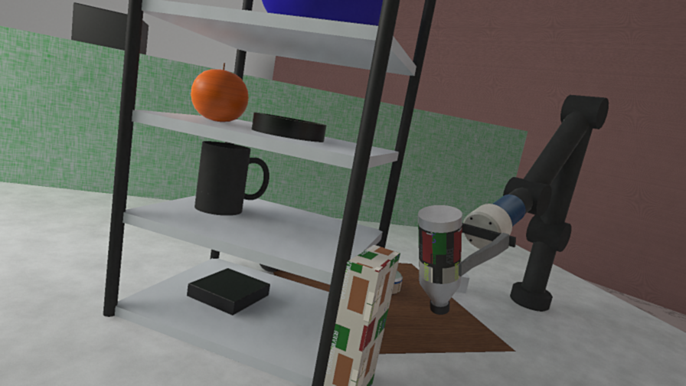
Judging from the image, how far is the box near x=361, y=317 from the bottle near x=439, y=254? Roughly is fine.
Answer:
About 186 mm.
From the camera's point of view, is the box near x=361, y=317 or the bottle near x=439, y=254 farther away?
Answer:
The bottle.
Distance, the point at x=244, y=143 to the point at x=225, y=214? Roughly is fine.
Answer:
About 176 mm.
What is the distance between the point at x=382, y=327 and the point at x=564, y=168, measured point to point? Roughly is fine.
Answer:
About 583 mm.
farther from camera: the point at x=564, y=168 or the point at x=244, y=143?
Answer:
The point at x=564, y=168.
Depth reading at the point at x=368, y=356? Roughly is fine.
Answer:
About 486 mm.
